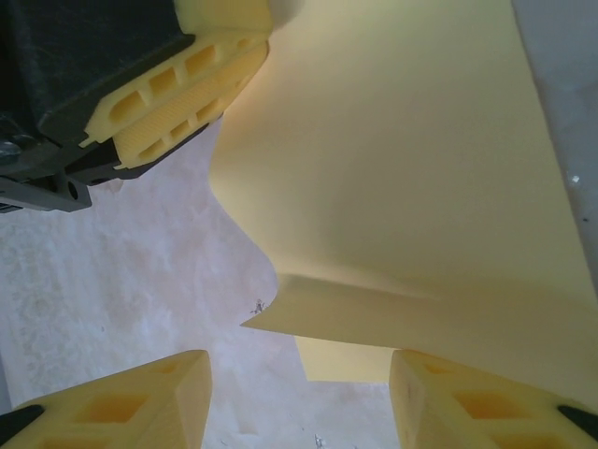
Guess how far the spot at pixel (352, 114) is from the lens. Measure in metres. Depth: 0.108 metres.
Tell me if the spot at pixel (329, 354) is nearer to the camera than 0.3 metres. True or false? True.
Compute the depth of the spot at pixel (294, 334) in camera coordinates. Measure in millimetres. Estimated at 136 millimetres.
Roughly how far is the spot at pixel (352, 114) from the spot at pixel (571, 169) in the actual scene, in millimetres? Looks like 56 millimetres.
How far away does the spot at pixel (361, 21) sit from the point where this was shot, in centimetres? Roughly 10.2 centimetres from the viewpoint.
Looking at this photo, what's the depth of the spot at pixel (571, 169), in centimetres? The camera is 7.7 centimetres from the spot at pixel (571, 169).
